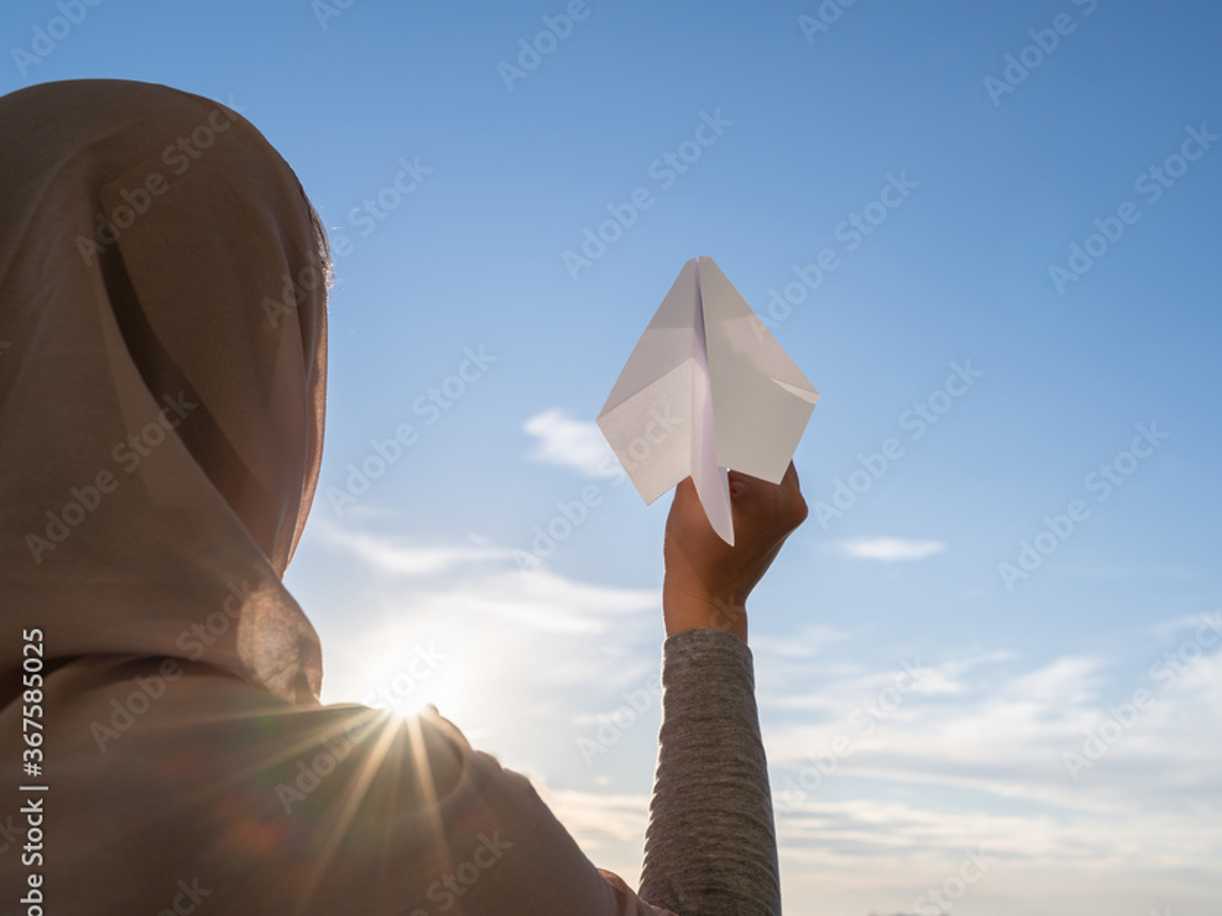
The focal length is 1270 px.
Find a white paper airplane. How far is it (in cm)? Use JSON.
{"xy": [706, 397], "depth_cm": 79.9}
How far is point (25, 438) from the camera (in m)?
0.700
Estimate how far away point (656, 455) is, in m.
0.801
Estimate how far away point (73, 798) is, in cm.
68.2
